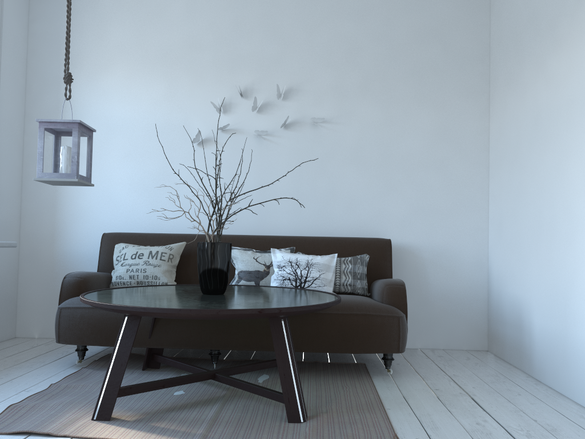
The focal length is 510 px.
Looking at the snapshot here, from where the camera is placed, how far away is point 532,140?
3141mm

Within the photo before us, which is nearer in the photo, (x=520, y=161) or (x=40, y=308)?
(x=520, y=161)

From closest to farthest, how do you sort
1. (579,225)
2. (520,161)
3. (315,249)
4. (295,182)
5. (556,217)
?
(579,225) < (556,217) < (520,161) < (315,249) < (295,182)

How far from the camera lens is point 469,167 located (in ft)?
12.8

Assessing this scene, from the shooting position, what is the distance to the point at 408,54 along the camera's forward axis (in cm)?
394

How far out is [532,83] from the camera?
3.16m

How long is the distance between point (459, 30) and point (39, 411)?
3.77 m

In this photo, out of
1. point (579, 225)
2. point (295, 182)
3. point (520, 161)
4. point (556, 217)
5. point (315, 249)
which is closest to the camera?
point (579, 225)

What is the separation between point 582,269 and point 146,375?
2.40 m

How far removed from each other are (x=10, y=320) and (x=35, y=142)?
4.61ft

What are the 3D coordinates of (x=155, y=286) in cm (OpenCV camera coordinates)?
(-82, 35, 303)

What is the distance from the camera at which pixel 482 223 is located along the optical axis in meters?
3.88

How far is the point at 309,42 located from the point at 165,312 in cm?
275

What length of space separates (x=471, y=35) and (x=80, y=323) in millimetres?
3479

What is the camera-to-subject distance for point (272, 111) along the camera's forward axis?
396cm

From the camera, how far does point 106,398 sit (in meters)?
2.16

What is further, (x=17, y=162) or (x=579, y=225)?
(x=17, y=162)

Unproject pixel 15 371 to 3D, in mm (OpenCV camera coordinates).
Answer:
(-1607, 825, 2936)

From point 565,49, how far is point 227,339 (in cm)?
247

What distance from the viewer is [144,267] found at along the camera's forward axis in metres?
3.45

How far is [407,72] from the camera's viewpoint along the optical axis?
3.94 metres

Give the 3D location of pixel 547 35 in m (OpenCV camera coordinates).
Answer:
(1.49, -1.13, 2.96)

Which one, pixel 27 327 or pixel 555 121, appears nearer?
pixel 555 121
